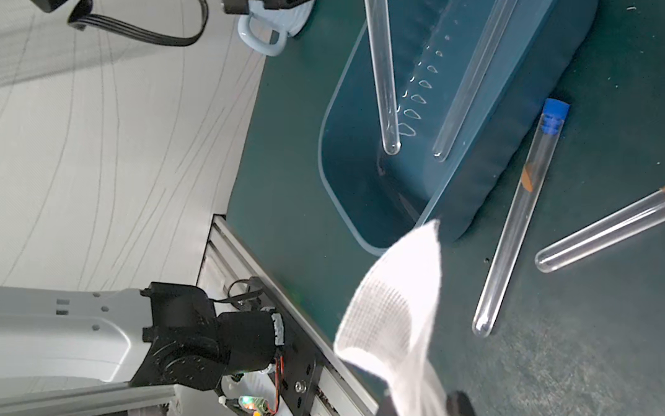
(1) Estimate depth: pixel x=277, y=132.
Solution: ~0.613 m.
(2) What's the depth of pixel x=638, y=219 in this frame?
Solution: ~0.206 m.
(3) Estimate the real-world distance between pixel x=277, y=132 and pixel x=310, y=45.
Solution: ~0.123 m.
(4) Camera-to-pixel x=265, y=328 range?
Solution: ~0.491 m.
